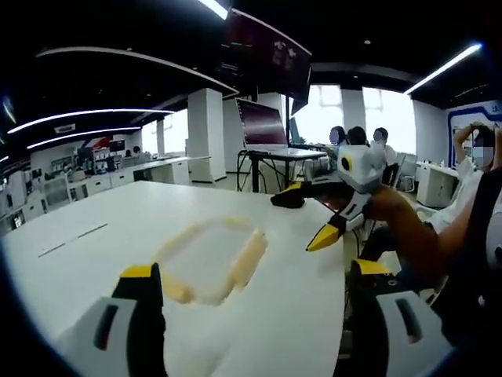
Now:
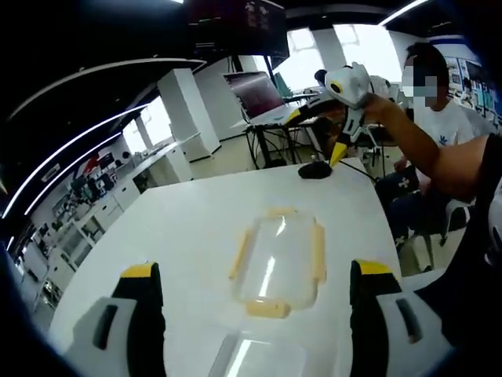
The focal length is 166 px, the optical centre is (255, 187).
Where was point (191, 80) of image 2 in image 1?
[219, 105]
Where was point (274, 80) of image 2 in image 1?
[288, 124]
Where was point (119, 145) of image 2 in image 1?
[134, 138]
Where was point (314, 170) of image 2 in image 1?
[286, 198]
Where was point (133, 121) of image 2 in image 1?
[155, 122]
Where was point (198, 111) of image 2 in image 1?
[215, 136]
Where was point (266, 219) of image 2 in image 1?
[220, 223]
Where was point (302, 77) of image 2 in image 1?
[317, 131]
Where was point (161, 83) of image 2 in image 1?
[191, 97]
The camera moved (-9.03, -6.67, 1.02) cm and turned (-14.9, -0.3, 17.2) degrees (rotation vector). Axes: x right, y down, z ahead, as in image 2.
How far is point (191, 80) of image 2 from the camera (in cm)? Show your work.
Same point in image 1: (219, 105)
Lens distortion: too large to triangulate
Depth by eye ≈ 343.6 cm
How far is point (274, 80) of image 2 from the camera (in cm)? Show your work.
Same point in image 1: (288, 124)
Lens distortion: too large to triangulate
Depth by eye ≈ 117.5 cm
